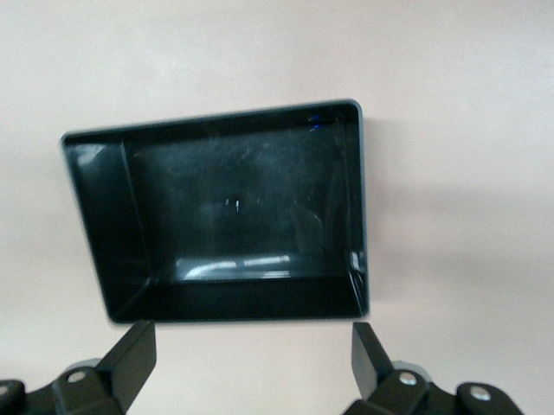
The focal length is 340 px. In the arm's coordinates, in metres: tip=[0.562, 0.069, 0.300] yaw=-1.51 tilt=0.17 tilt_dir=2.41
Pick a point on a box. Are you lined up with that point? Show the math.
Box: pixel (220, 218)
Going straight down, the gripper lands at: (295, 203)
Offset right in the image ≈ -0.103 m
Offset up in the image ≈ -0.022 m
Image right, in the arm's axes = (cos(yaw), sin(yaw)) = (cos(-1.51), sin(-1.51)) = (0.061, -0.998)
Image up, in the arm's axes = (-sin(yaw), cos(yaw)) = (0.998, 0.061)
Move = offset right × image right + offset up × image up = -0.103 × (0.061, -0.998) + (-0.022) × (0.998, 0.061) = (-0.028, 0.101) m
New position = tip + move = (0.562, 0.069) + (-0.028, 0.101) = (0.534, 0.170) m
Length of the move = √((-0.028)² + 0.101²) = 0.105 m
Lined up (within 0.02 m)? 0.105 ≥ 0.02, so no
